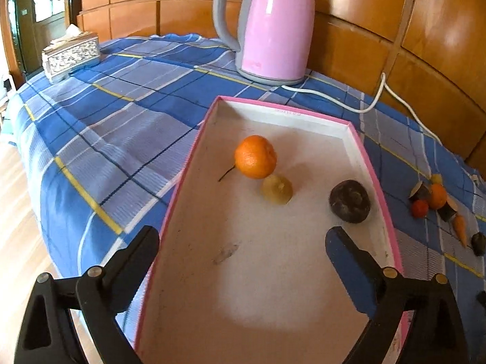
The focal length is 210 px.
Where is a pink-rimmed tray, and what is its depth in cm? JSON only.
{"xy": [246, 291], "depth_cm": 13.4}
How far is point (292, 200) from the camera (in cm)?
19.5
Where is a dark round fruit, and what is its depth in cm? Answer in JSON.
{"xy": [348, 199], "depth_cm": 17.5}
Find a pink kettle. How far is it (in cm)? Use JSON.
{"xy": [270, 47], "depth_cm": 32.3}
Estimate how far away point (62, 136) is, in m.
0.222
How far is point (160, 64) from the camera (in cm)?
41.5
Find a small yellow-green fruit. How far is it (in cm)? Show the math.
Position in the image: (276, 188)
Edges: (262, 181), (292, 196)
Apparent size = sqrt((292 - 262)**2 + (196 - 181)**2) = 34 px
Real size ~ 2.9 cm
Depth = focal length * real size / apparent size = 210 * 2.9 / 34 = 17.9 cm
